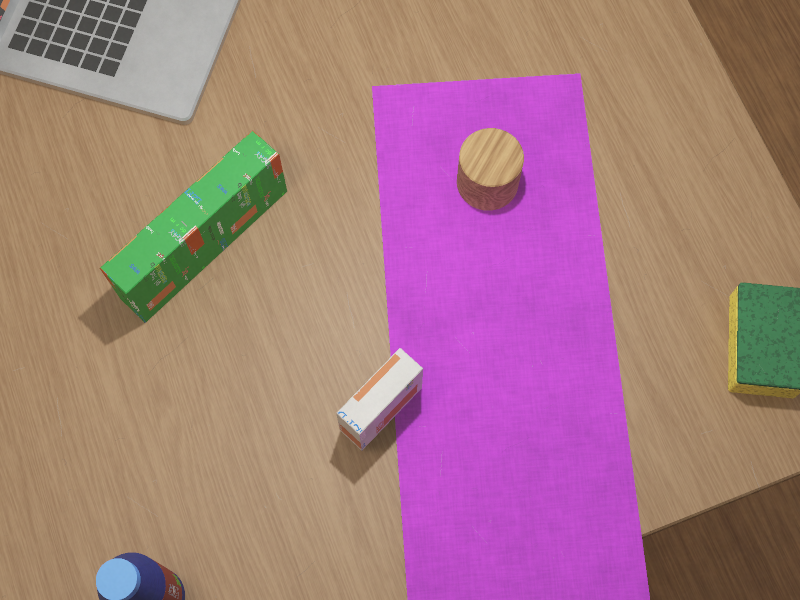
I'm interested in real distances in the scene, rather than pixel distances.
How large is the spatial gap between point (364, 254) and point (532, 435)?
8.97 inches

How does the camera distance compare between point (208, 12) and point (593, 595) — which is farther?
point (208, 12)

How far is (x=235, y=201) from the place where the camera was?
41.73 inches

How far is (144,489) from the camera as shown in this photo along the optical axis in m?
1.047

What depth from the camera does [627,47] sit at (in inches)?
46.81

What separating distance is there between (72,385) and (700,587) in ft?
3.552

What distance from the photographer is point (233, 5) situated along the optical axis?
3.906 ft

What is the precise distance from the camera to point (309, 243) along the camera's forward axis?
1.122 m

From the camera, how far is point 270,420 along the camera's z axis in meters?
1.067

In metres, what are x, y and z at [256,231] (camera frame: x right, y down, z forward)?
(-0.134, -0.064, 1.126)

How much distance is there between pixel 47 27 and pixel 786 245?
742 mm

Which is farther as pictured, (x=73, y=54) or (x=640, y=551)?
(x=73, y=54)

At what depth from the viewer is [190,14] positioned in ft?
3.894

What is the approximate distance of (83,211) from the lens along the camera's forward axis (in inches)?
44.57

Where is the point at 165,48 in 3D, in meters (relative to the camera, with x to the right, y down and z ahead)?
(-0.229, -0.246, 1.175)

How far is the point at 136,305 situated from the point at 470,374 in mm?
302
